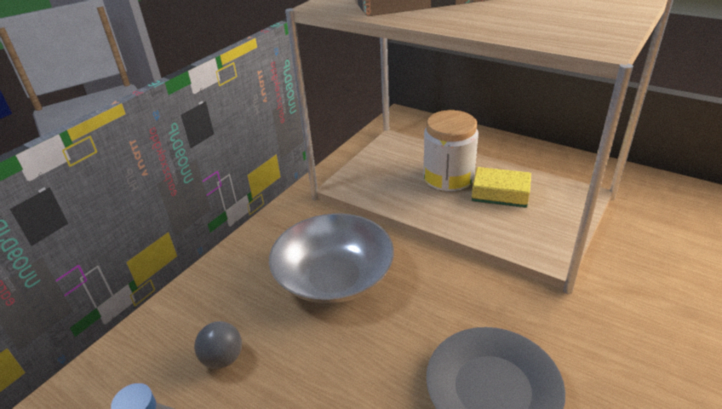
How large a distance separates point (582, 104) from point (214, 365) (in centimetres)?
75.4

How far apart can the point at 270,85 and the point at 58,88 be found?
61.71 inches

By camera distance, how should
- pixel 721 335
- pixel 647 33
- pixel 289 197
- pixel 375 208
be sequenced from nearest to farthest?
pixel 647 33 → pixel 721 335 → pixel 375 208 → pixel 289 197

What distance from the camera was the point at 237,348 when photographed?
25.32 inches

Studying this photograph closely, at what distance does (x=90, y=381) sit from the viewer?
0.656 m

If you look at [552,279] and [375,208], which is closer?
[552,279]

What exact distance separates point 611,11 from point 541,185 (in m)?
0.316

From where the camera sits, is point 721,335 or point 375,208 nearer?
point 721,335

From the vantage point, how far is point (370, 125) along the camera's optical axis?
3.681 feet

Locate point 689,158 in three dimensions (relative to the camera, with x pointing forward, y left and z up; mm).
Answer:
(901, -555, 79)

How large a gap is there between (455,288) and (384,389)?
188mm

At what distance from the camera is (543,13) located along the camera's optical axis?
0.664 m

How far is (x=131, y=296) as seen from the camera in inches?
43.13

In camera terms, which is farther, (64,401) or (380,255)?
(380,255)

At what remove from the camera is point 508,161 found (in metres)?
0.986

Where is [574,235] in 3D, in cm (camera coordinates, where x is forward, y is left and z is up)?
(79.2, -31.7, -4.6)

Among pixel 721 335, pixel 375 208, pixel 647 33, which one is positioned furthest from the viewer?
pixel 375 208

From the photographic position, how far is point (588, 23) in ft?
2.058

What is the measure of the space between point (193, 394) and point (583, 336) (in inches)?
19.02

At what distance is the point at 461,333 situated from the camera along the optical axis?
660mm

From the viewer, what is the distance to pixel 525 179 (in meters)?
0.857

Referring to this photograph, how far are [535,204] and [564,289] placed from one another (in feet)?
0.575

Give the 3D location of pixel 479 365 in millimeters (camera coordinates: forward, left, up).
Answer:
(637, -142, -193)
